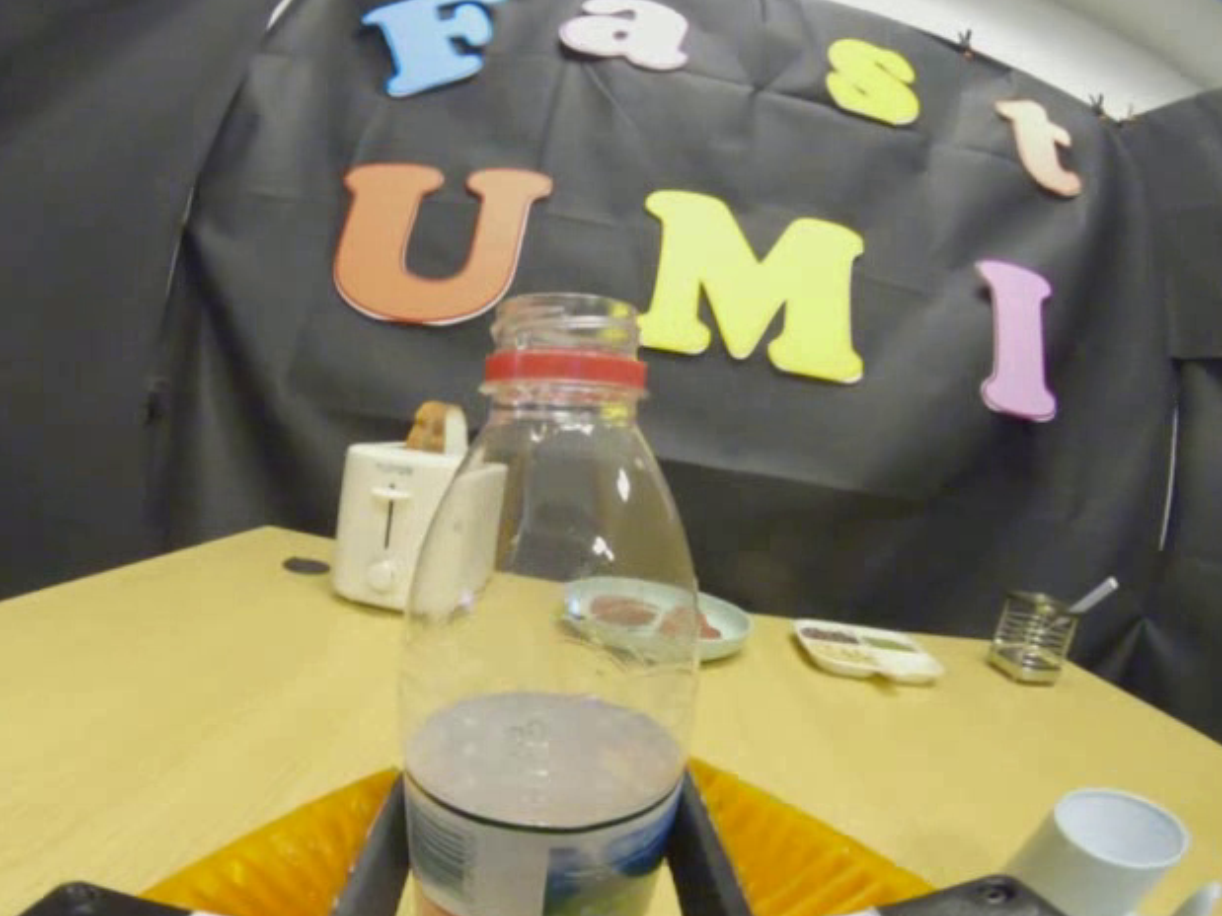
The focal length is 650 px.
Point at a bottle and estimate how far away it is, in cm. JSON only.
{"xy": [557, 599], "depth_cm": 10.0}
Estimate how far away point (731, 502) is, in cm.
85.3
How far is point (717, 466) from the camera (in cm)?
85.2
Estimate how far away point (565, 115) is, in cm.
85.6
